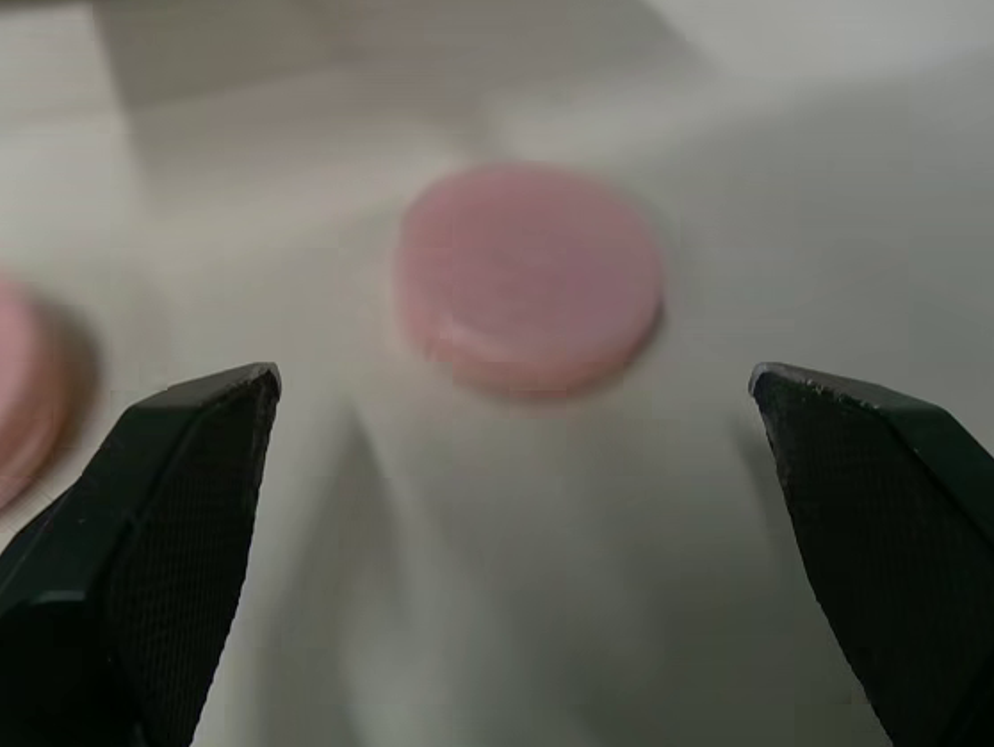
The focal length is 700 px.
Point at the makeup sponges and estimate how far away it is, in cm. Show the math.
Pixel: (528, 277)
Opposite edges: (394, 281), (663, 281)
Size in pixels = 663 - 394 = 269 px
Physical size ≈ 5.3 cm
Depth = focal length * physical size / size in pixels = 700 * 5.3 / 269 = 13.8 cm
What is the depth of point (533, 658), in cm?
10.4
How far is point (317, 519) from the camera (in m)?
0.114
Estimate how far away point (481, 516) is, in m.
0.117
